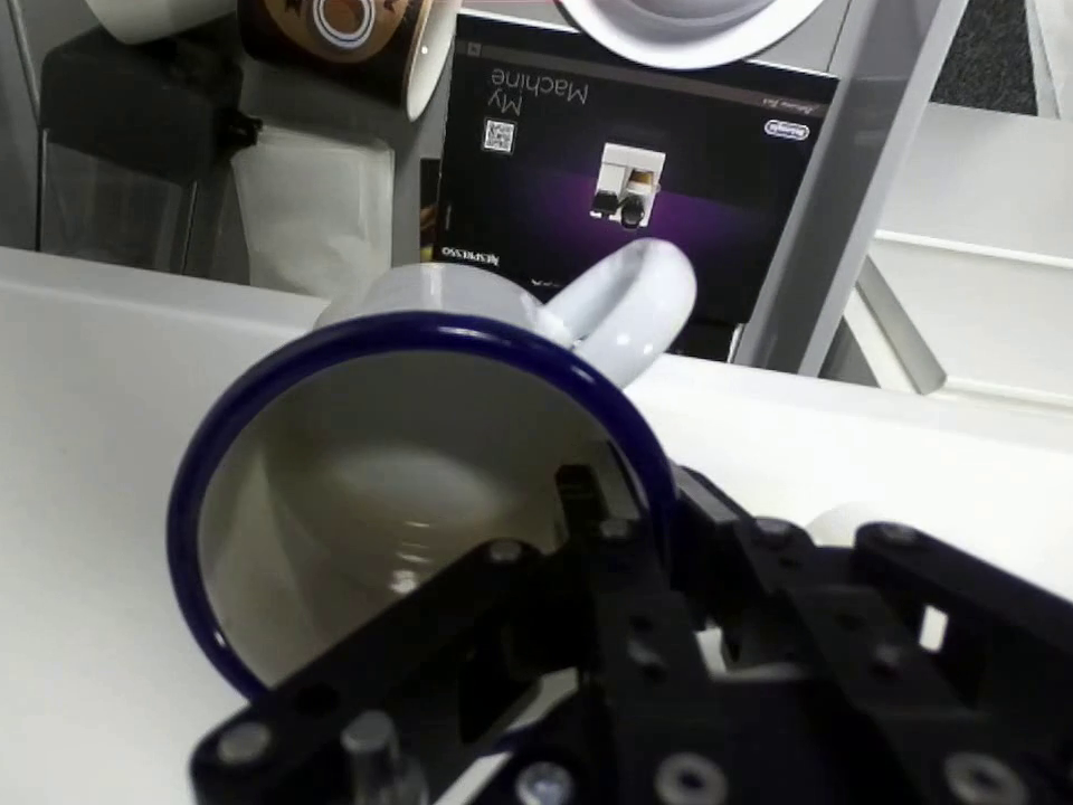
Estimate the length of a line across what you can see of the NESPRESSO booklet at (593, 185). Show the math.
Physical span ≈ 20.7 cm
Opposite edges: (443, 159), (785, 219)
Span in the image = √((785 - 443)² + (219 - 159)²) = 347 px
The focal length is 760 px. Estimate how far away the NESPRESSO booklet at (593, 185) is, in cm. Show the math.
Depth = focal length × physical span / span in the image = 760 × 20.7 / 347 = 45.3 cm
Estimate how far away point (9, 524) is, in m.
0.42
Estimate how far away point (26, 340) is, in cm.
35.2
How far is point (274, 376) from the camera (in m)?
0.15
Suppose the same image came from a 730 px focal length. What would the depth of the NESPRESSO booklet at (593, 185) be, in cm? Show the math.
Depth = focal length × physical span / span in the image = 730 × 20.7 / 347 = 43.5 cm
